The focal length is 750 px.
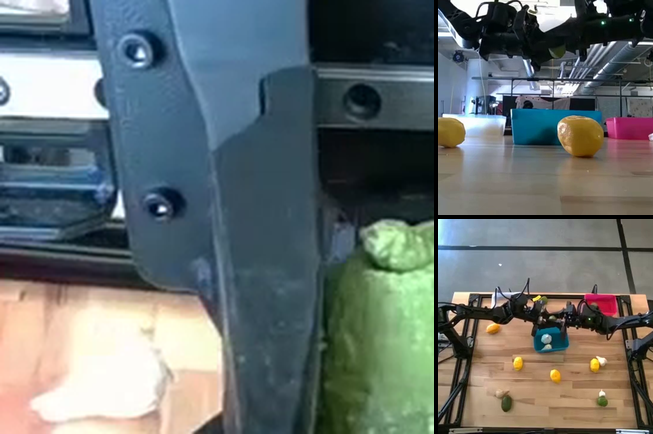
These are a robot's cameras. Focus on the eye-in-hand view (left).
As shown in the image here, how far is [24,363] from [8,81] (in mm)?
357

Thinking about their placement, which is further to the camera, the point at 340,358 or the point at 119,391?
the point at 119,391

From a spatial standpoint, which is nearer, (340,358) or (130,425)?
(340,358)

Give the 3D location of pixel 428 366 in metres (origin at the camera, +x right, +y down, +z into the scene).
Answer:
(0.022, 0.015, 0.074)

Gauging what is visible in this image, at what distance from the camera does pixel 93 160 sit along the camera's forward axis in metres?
0.145

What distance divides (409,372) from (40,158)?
0.091 metres

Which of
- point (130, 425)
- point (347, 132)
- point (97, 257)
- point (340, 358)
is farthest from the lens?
point (97, 257)

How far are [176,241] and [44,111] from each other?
0.110 feet

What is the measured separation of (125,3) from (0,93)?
39 mm

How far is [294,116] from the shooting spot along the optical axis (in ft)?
0.295

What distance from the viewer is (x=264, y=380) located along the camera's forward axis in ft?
0.218

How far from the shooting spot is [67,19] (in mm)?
130

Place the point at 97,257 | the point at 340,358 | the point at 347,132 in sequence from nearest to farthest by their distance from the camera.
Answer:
1. the point at 340,358
2. the point at 347,132
3. the point at 97,257

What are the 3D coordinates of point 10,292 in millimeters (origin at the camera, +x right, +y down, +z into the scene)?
(-134, 51, 531)

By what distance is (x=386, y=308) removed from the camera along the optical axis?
7.7cm

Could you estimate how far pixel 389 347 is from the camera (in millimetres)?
76

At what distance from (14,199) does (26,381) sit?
0.324 meters

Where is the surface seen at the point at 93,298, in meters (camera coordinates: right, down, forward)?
(-0.081, 0.057, 0.534)

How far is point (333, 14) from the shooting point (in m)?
0.122

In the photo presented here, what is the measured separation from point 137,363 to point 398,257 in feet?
1.340

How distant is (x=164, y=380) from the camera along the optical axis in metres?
0.457

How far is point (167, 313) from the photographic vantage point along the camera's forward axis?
528 millimetres
